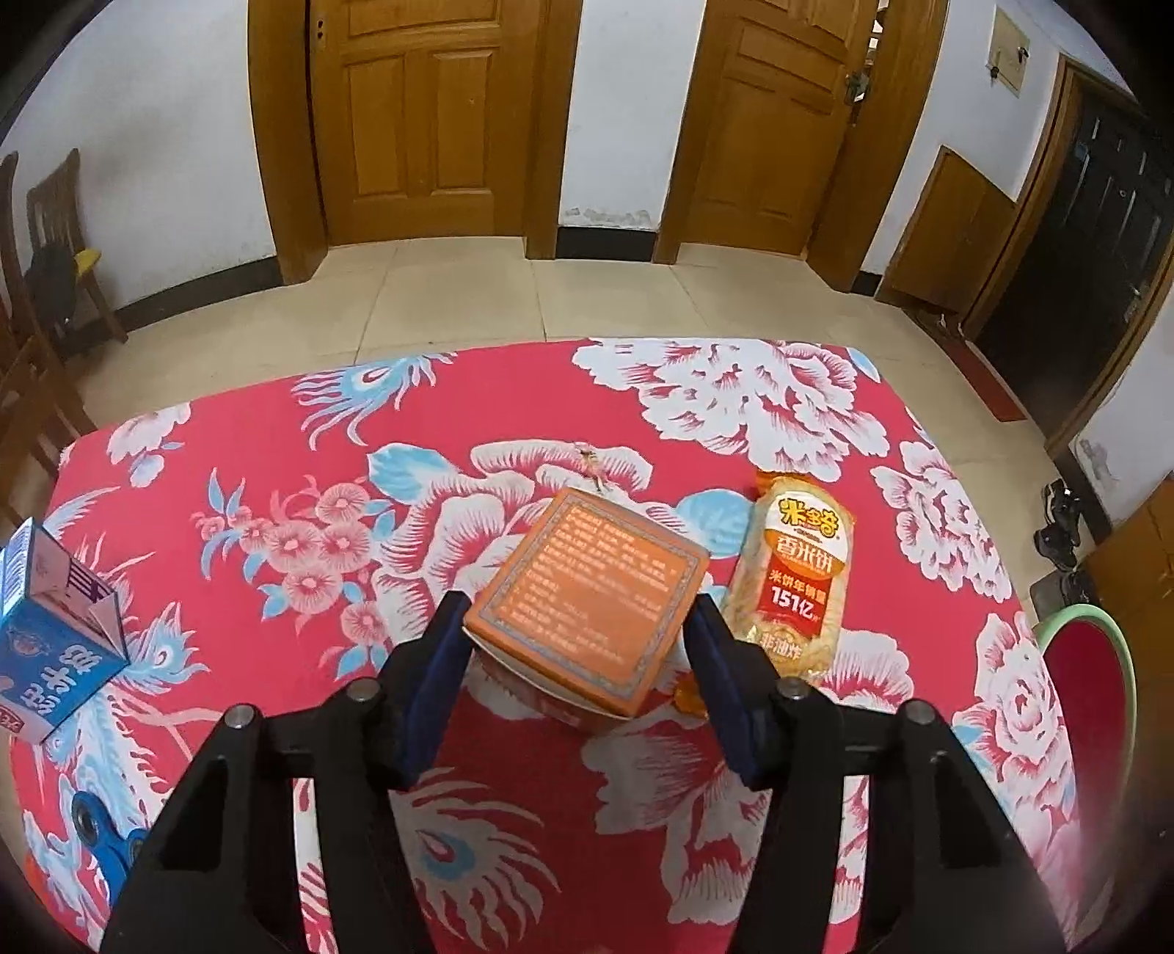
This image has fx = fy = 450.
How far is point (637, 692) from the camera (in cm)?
8.9
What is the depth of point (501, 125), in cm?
112.7
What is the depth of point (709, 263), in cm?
155.4
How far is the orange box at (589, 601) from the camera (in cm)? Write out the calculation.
Physical size ≈ 4.5 cm
Edge pixels: (507, 557), (675, 649)
Size in the image = √((675 − 507)² + (649 − 557)²) = 192 px
Depth = focal length × physical size / size in the image = 450 × 4.5 / 192 = 10.5 cm
